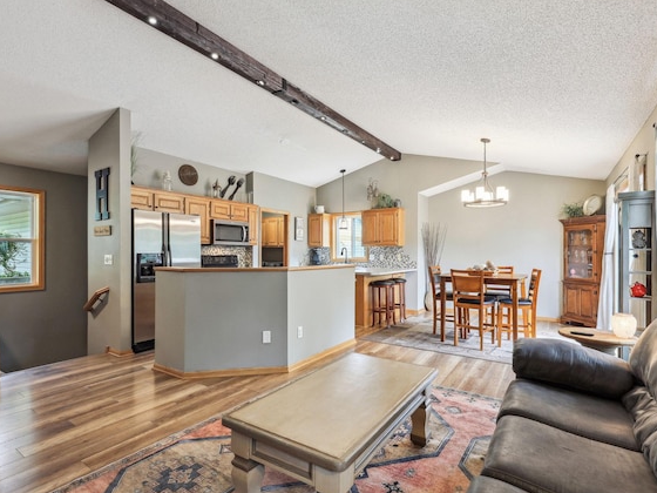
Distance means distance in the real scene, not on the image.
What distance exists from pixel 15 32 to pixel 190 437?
3.26m

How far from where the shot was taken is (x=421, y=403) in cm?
223

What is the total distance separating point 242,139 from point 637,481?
5.49 meters

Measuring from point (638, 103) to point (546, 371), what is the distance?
8.29 ft

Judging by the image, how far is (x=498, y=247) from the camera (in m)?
6.75

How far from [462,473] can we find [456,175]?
5.41 metres

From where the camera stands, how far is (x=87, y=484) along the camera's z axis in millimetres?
1926

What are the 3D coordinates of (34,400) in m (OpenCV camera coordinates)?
(-2.33, 1.23, 2.97)

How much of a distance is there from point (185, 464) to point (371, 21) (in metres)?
3.09

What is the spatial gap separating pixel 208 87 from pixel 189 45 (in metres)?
0.94

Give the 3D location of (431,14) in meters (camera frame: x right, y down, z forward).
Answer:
(0.67, -1.50, 2.38)

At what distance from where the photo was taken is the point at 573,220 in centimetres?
568

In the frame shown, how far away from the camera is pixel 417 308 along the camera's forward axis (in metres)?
6.96

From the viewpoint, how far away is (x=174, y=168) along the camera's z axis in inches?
225

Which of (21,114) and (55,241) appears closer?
(21,114)

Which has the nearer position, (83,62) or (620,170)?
(83,62)

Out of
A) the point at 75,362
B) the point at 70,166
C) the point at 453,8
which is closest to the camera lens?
the point at 453,8

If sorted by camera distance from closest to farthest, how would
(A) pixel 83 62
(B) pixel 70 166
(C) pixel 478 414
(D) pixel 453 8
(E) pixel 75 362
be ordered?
(D) pixel 453 8, (C) pixel 478 414, (A) pixel 83 62, (E) pixel 75 362, (B) pixel 70 166

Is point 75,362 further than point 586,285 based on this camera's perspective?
No

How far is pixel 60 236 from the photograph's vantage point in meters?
5.60

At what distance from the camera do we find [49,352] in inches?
215

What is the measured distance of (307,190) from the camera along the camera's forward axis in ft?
26.7

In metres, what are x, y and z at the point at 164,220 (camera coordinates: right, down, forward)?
(-2.10, -0.34, 4.78)
